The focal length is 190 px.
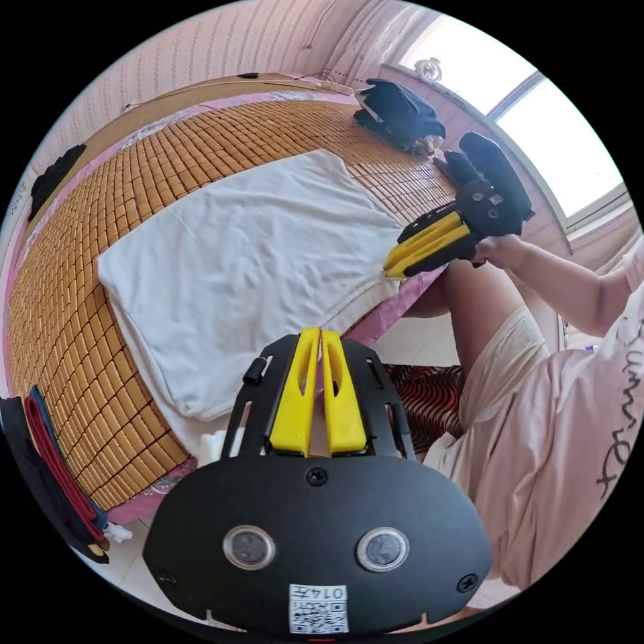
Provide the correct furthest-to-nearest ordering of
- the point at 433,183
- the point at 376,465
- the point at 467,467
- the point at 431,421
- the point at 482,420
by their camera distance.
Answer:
the point at 433,183, the point at 431,421, the point at 482,420, the point at 467,467, the point at 376,465

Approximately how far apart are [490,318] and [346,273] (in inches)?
10.71

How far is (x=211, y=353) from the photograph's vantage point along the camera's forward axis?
172mm

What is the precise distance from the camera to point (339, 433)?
0.064m

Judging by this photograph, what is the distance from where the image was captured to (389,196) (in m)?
0.312

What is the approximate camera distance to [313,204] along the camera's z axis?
0.811ft

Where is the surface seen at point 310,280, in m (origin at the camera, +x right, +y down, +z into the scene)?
(-0.017, -0.058, 0.222)

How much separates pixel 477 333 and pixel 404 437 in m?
0.329

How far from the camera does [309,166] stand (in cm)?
26.6

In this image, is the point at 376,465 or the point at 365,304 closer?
the point at 376,465

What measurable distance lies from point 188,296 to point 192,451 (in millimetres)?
165

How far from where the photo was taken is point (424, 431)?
27.8 centimetres

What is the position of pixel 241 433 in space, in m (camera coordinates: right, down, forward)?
(-0.032, 0.040, 0.062)

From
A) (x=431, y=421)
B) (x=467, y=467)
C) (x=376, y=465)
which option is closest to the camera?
(x=376, y=465)

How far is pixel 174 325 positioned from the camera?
0.166 meters

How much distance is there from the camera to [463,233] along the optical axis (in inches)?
5.61

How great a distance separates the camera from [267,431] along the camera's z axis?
0.062 metres

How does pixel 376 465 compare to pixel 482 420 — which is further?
pixel 482 420

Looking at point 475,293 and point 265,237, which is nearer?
point 265,237

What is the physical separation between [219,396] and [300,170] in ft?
1.188

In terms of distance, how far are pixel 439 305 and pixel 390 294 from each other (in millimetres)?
274

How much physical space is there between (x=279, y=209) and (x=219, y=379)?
0.227 meters

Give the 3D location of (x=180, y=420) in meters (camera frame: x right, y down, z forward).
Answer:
(-0.145, 0.092, 0.145)
